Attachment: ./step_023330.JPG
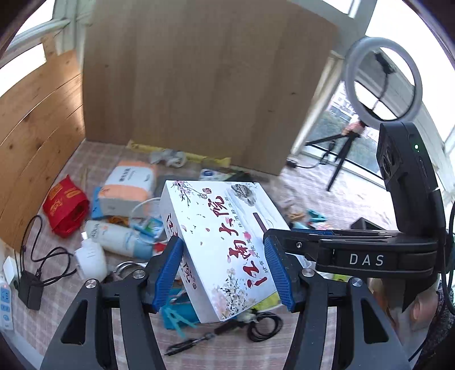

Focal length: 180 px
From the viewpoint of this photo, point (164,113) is 33.2 cm away.
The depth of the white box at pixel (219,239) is 13.0 cm.
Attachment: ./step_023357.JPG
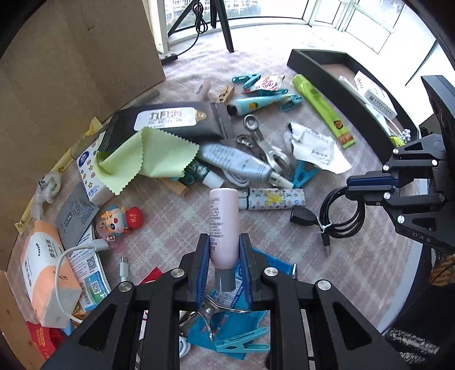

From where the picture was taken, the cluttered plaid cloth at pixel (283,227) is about 18.0 cm away.
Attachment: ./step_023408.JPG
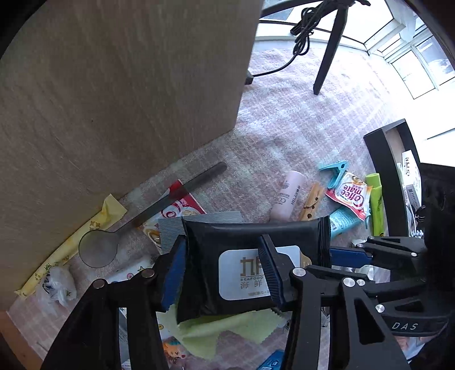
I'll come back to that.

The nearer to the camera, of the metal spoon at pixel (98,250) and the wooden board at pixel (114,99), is the wooden board.
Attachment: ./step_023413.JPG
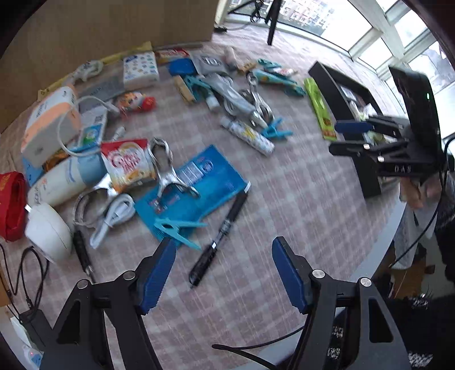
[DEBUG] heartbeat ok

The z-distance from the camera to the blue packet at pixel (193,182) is 19.7 cm.
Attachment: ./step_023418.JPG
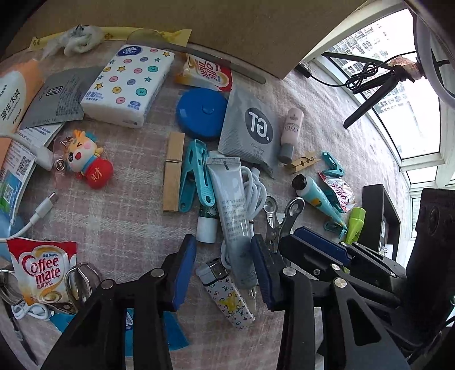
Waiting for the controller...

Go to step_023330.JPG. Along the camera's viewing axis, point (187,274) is 11.5 cm out.
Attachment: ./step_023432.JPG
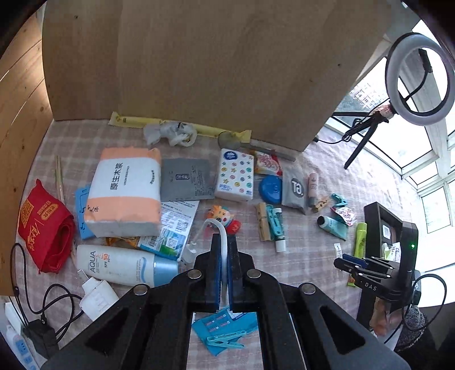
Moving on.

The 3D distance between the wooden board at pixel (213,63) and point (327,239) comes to 36.2 cm.
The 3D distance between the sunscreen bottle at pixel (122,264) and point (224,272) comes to 14.1 cm.
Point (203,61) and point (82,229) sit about 27.6 cm from each other.
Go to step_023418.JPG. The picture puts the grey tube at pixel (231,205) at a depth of 12.1 cm.
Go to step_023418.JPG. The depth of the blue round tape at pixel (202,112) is 13.0 cm.
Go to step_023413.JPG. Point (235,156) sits 22.3 cm from the camera.
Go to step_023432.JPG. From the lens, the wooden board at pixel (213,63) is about 18.8 cm away.
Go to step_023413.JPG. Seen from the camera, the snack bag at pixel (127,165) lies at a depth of 16.6 cm.
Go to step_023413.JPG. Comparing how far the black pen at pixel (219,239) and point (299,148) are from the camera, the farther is point (299,148).
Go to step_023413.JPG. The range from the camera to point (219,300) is 17.7 cm.
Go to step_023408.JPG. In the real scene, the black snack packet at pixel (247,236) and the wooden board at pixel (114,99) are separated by 12.3 cm, point to point.
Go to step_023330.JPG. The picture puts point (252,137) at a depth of 36.6 cm.
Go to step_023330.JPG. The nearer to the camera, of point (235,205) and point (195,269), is point (195,269).
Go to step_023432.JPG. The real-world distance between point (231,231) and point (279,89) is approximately 22.5 cm.
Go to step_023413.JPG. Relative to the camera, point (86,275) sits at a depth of 14.1 cm.
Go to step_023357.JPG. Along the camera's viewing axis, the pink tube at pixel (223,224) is 11.1 cm out.
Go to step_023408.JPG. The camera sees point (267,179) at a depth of 17.8 cm.
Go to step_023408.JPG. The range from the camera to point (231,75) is 10.0 cm.
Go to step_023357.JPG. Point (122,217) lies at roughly 15.6 cm from the camera.
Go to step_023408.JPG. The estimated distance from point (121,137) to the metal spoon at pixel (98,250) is 10.4 cm.
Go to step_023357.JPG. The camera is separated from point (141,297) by 6.2 cm.
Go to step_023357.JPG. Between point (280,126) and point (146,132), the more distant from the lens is point (280,126).
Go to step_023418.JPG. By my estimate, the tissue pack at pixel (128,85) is 9.2 cm from the camera.
